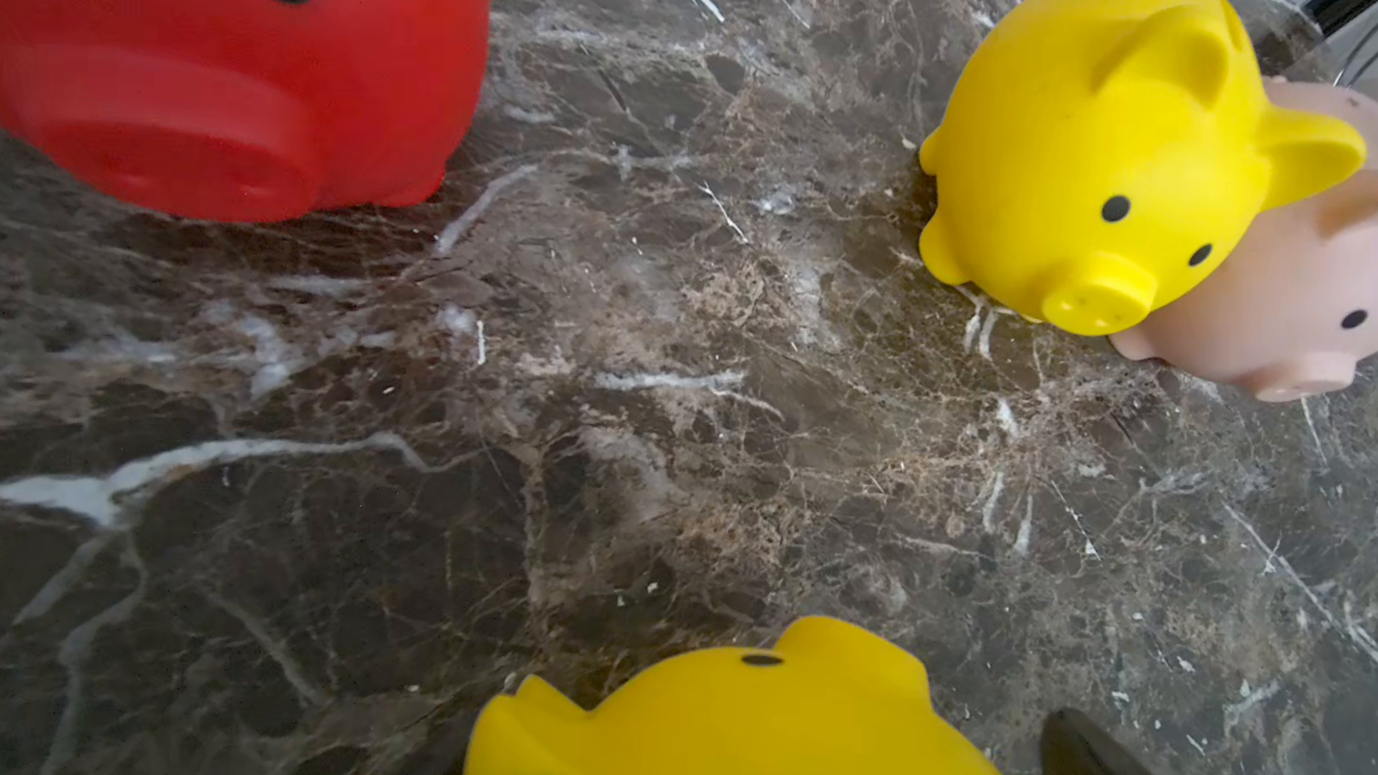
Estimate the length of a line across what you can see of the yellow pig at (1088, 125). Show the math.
Real size ~ 10.6 cm
Opposite edges: (1009, 14), (1199, 280)
Apparent size = sqrt((1199 - 1009)**2 + (280 - 14)**2) = 327 px
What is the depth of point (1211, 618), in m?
0.25
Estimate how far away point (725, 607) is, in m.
0.17
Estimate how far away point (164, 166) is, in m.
0.10
